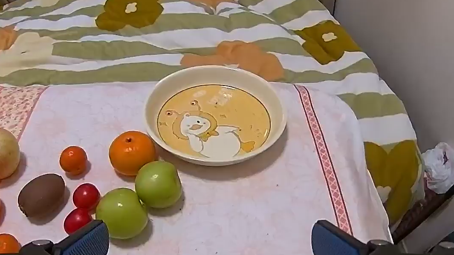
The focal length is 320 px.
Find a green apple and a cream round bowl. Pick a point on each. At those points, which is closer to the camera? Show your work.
Green apple: pixel (121, 209), depth ≈ 31.6 cm
Cream round bowl: pixel (211, 75), depth ≈ 50.5 cm
Comparison: 31.6 < 50.5
Closer to the camera: green apple
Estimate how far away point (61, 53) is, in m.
0.900
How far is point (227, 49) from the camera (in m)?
0.913
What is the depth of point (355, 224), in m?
0.350
